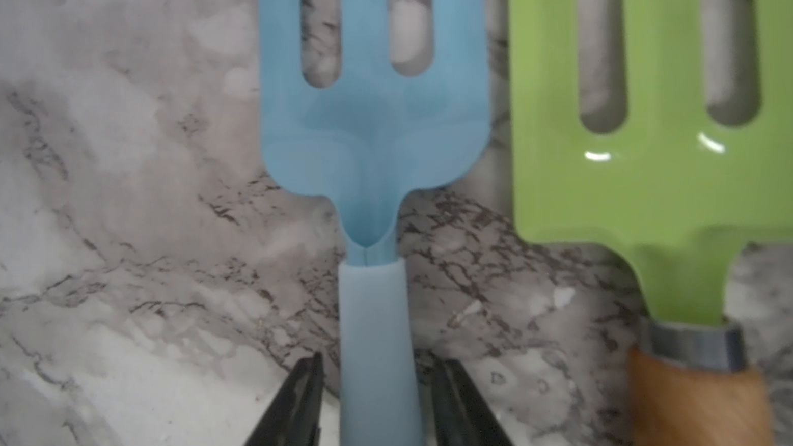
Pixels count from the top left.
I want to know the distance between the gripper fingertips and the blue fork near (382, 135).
61mm
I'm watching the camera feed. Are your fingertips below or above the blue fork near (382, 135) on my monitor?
below
